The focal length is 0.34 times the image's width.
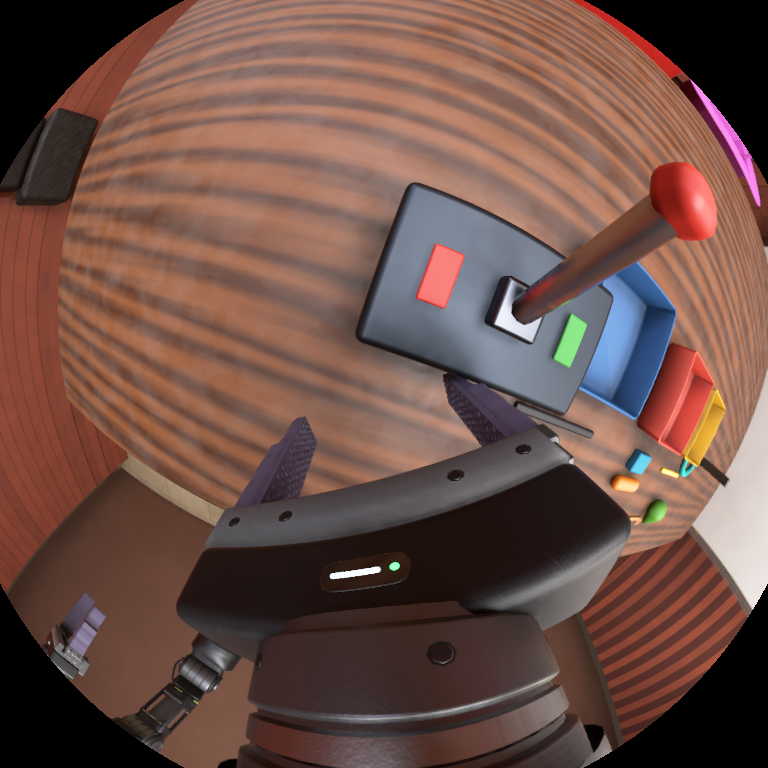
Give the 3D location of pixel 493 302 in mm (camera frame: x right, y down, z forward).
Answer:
(58, -43, 126)

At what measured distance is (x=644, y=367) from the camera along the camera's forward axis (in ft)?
0.588

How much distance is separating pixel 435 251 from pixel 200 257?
0.218m

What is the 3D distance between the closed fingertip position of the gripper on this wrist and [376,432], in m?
0.063

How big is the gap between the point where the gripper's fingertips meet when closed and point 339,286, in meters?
0.103

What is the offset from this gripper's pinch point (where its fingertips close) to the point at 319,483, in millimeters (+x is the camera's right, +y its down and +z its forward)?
(-66, 90, 82)

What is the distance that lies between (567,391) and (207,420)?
340mm

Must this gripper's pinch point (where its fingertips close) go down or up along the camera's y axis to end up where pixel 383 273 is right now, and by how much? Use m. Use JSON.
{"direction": "up", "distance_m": 0.077}

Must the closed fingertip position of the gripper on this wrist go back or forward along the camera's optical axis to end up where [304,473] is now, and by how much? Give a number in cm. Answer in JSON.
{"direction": "back", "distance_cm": 3.8}

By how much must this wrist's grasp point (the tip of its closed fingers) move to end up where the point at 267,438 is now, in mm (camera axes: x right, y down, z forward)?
(-116, 38, 63)

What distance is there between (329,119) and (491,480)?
0.280 meters

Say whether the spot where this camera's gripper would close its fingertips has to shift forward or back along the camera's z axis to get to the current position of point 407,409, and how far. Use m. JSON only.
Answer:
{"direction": "forward", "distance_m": 0.048}

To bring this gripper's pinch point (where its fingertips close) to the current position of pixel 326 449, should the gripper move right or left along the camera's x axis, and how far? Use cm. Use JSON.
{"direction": "left", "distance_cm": 5.3}

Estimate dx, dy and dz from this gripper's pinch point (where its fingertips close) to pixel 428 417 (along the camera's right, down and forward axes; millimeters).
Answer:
(45, 12, 50)

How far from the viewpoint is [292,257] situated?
0.618 ft

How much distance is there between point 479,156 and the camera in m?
0.152

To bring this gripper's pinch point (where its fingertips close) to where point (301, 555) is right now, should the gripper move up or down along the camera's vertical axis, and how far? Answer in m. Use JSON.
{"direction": "down", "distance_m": 0.021}

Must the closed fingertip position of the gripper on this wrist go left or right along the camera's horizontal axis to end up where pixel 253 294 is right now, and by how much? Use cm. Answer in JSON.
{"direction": "left", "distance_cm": 10.9}

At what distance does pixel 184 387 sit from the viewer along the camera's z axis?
0.231 metres

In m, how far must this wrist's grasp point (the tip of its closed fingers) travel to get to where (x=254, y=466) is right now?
0.179
